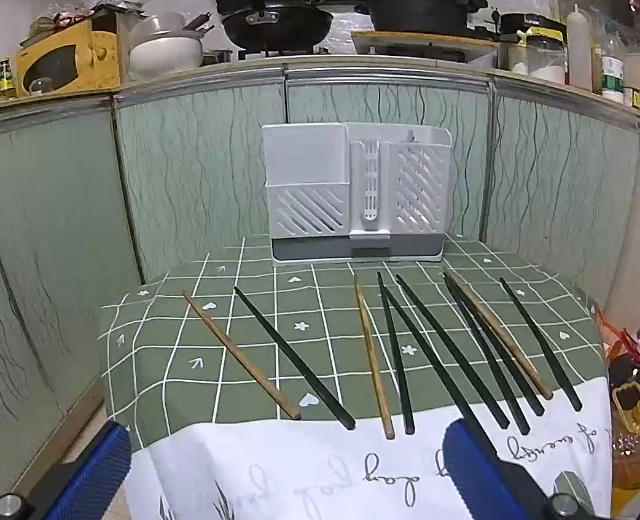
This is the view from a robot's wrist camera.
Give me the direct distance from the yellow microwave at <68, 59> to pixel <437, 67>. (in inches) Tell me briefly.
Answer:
About 42.8 inches apart.
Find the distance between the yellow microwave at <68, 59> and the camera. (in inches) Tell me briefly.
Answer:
Approximately 35.5 inches.
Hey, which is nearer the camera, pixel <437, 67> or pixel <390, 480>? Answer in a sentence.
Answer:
Pixel <390, 480> is closest.
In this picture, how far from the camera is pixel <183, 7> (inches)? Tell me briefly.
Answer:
Somewhere near 47.1 inches.
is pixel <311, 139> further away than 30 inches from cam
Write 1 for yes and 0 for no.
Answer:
0
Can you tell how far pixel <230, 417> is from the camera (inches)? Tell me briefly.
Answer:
Maybe 10.0 inches.
